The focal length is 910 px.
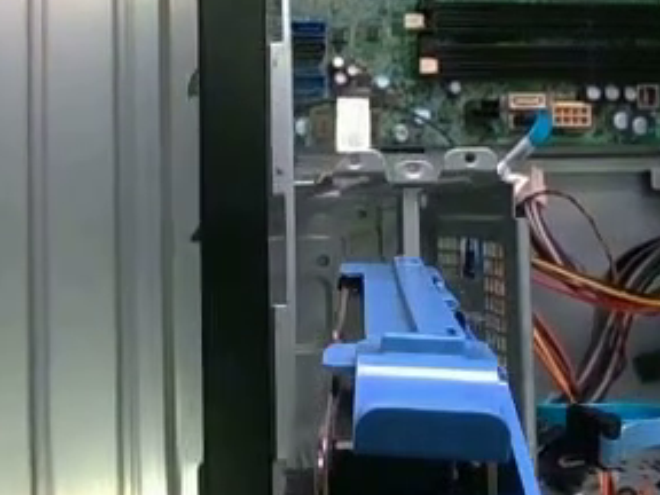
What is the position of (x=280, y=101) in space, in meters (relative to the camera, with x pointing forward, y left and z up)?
(0.262, 0.014, 0.043)

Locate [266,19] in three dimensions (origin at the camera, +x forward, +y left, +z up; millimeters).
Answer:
(256, 18, 66)

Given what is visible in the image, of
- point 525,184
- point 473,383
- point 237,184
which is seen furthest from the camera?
point 525,184

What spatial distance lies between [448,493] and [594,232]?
0.344 metres

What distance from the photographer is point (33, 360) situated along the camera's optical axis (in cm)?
42.3

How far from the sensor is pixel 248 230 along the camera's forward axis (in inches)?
10.09

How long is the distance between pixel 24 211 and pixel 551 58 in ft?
0.836

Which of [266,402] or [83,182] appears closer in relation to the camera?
[266,402]

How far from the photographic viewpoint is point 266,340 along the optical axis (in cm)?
25.8

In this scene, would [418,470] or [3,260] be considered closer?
[418,470]

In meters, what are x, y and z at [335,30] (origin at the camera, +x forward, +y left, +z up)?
(0.410, -0.003, 0.100)

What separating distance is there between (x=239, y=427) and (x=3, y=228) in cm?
21.2

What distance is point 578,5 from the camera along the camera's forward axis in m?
0.417

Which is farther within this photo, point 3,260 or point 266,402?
point 3,260

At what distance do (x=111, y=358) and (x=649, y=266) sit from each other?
24.6 cm

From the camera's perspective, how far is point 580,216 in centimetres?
43.7

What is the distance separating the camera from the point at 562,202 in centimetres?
43.5

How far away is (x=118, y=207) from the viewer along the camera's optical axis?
424mm

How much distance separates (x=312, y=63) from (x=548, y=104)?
0.368 feet

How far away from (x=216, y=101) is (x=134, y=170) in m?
0.180

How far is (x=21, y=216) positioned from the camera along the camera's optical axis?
420 millimetres

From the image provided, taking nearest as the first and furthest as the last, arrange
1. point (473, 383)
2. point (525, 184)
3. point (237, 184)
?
point (473, 383)
point (237, 184)
point (525, 184)

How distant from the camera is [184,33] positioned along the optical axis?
1.389 feet
